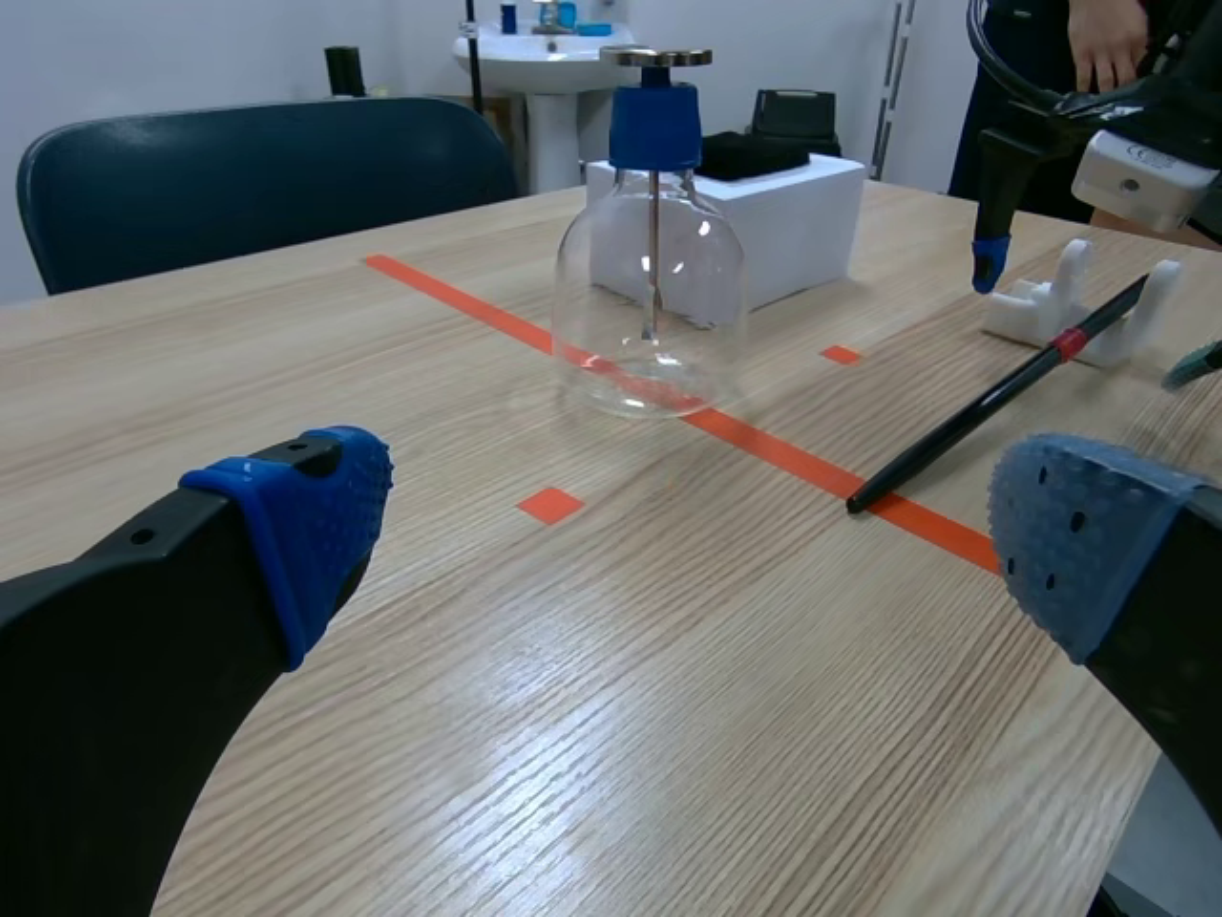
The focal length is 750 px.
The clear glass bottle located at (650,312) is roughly 8.0 cm across.
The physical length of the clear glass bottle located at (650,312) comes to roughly 14.8 cm.
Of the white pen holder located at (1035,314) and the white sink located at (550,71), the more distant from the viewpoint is the white sink.
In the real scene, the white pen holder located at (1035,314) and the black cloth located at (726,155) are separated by 21.3 cm, point to point.
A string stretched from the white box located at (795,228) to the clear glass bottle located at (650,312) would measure 19.2 cm.
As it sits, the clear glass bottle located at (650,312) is 13.7 cm tall.
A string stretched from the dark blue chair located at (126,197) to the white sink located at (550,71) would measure 110.6 cm.
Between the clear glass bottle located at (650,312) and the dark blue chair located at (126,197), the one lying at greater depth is the dark blue chair.
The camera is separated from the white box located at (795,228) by 47.9 cm.
